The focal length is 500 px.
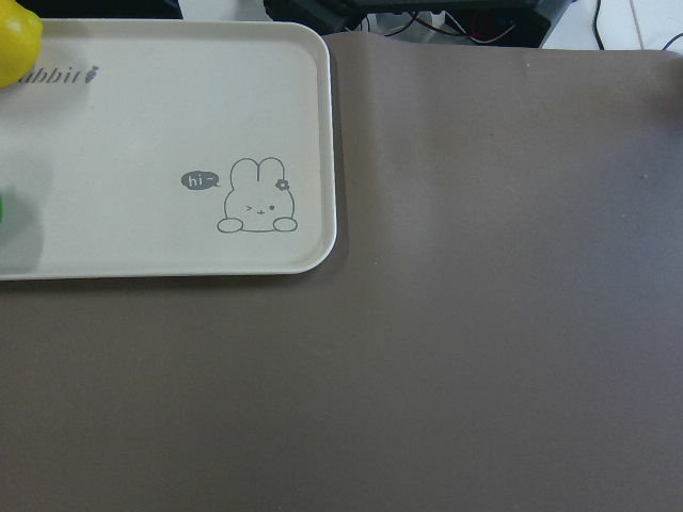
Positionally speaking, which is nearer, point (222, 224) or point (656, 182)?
point (222, 224)

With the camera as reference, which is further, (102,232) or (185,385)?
(102,232)

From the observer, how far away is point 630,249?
39.6cm

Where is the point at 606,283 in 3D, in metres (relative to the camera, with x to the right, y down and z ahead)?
(0.206, 0.019, 0.386)

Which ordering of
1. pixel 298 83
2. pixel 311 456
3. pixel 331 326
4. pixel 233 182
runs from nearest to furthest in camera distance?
pixel 311 456
pixel 331 326
pixel 233 182
pixel 298 83

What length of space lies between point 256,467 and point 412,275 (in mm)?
173

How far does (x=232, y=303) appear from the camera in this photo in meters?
0.359

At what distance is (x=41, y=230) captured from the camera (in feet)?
1.187

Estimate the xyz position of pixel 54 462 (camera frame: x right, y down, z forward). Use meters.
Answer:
(-0.186, 0.132, 0.320)

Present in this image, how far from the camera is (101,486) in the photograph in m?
0.318

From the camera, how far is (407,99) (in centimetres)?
42.0

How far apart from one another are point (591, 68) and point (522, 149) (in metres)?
0.111

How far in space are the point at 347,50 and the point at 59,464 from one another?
379mm

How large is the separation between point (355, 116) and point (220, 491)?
297mm

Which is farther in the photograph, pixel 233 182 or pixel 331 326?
pixel 233 182

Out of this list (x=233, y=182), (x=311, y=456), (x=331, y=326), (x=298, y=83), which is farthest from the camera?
(x=298, y=83)

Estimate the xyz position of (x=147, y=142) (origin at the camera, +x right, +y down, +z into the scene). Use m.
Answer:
(-0.152, -0.091, 0.389)

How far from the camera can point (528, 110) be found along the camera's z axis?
0.426 meters

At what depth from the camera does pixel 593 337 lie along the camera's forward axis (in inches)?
14.65

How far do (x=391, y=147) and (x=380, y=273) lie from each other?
0.107m

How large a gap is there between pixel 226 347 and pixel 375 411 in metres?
0.113

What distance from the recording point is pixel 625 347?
1.220 ft

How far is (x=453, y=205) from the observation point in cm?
39.5
